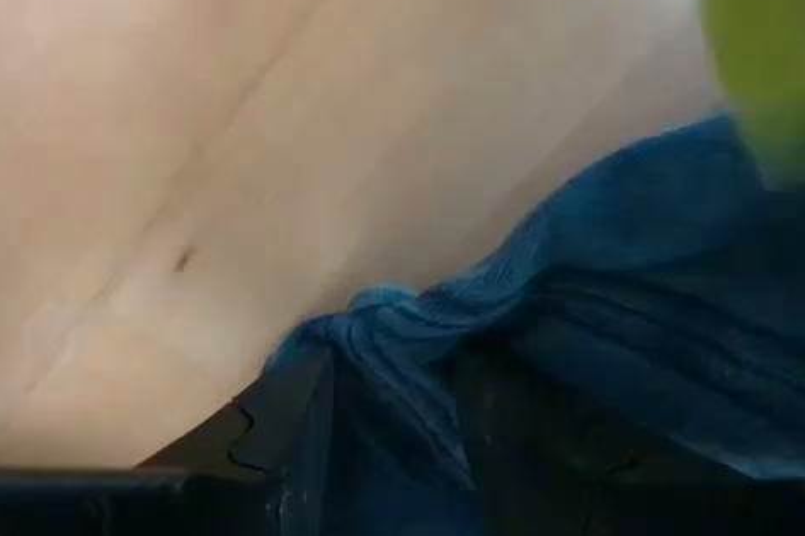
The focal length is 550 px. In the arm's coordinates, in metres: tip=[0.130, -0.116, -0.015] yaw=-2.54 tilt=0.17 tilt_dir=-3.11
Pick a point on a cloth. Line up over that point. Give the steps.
Cloth: pixel (397, 392)
Where the gripper would land: (376, 352)
Gap right in the picture ≈ 0.002 m
Gap up in the picture ≈ -0.003 m
Picture right, in the arm's axes = (cos(yaw), sin(yaw)) = (cos(-2.54), sin(-2.54)) = (-0.824, -0.566)
Picture up, in the arm's axes = (-sin(yaw), cos(yaw)) = (0.566, -0.824)
Move = gap right × picture right + gap up × picture up = 0.002 × (-0.824, -0.566) + (-0.003) × (0.566, -0.824) = (-0.003, 0.001) m
New position = tip + move = (0.130, -0.116) + (-0.003, 0.001) = (0.127, -0.115) m
Distance to move = √((-0.003)² + 0.001²) = 0.003 m
Lined up to begin with (within 0.02 m)? 0.003 < 0.02, so yes
